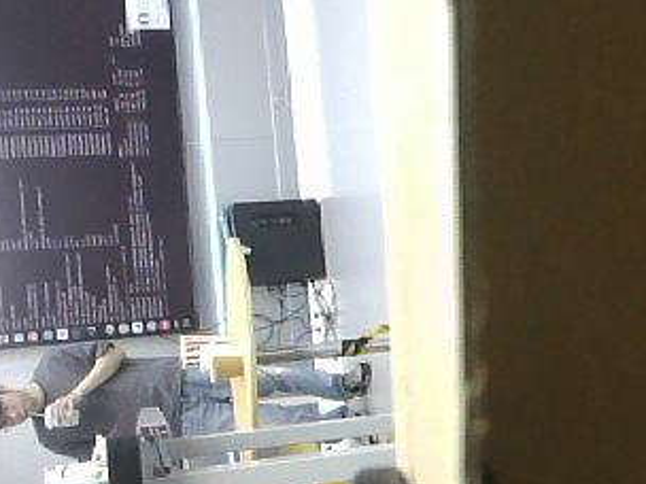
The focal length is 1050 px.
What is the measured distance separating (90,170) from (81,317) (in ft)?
2.39

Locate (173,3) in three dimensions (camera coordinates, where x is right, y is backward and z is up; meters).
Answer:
(-0.752, -5.477, 1.214)

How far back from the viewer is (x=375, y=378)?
485.6 centimetres

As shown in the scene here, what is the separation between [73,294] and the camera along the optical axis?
5314 mm

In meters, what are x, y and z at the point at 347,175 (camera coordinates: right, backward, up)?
(0.118, -5.043, 0.321)

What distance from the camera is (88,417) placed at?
4716 millimetres

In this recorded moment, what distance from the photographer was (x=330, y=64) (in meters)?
5.17

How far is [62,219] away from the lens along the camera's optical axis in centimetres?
531.9

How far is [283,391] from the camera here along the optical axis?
4.82 m

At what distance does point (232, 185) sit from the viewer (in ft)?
17.94

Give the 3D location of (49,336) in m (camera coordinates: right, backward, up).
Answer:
(-1.324, -5.283, -0.465)

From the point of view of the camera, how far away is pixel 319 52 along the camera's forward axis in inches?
210.06

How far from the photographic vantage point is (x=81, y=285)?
209.55 inches

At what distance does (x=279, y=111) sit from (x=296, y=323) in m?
1.11
